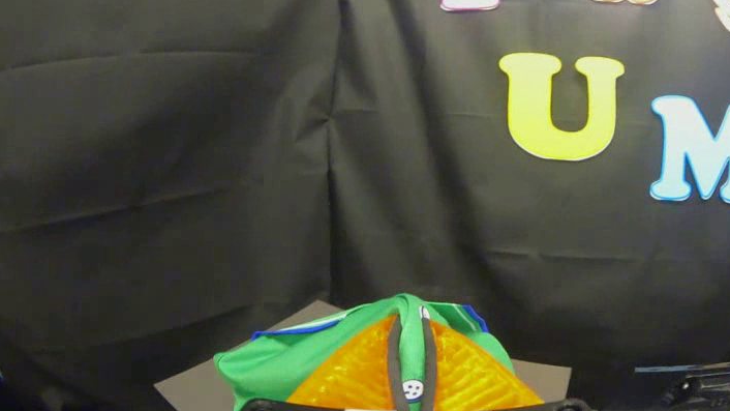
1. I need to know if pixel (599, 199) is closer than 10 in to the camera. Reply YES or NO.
NO
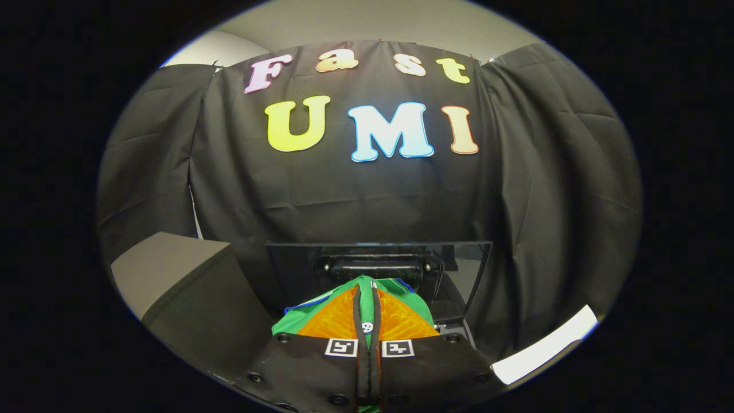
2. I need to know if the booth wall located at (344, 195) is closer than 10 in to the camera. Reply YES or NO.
NO
